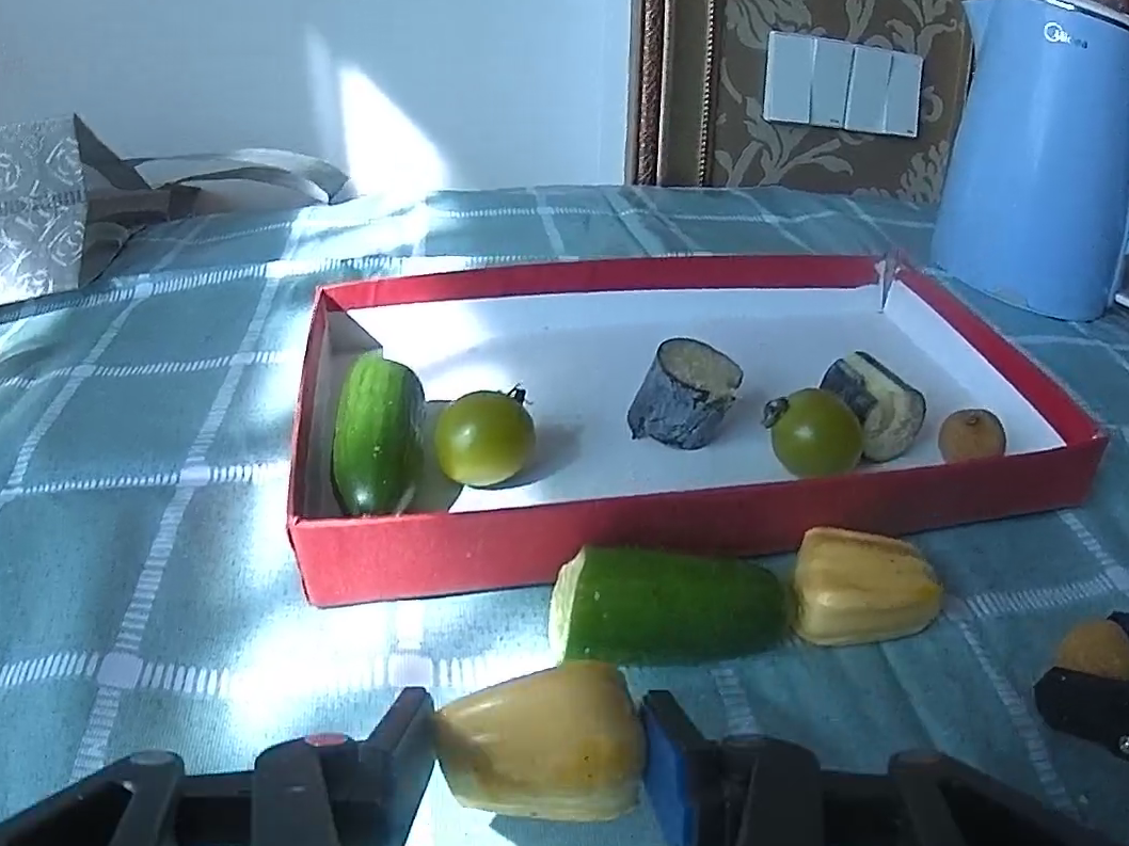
1. What's the range from the camera to the cucumber at column 621, row 602?
A) 41 cm B) 157 cm C) 21 cm D) 80 cm
C
2. I'm wondering whether the cucumber at column 621, row 602 is less wide than 6 cm.
A) No B) Yes
B
3. The cucumber at column 621, row 602 — how long is it?
A) 3 cm B) 29 cm C) 7 cm D) 14 cm
C
4. How far back from the lens is the small brown fruit at column 971, row 433?
A) 28 cm B) 8 cm C) 18 cm D) 12 cm
A
